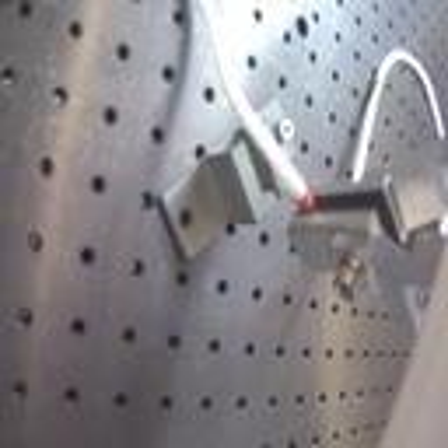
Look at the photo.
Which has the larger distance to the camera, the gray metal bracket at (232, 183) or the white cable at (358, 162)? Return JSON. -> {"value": "white cable"}
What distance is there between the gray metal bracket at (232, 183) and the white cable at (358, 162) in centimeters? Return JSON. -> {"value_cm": 12.7}
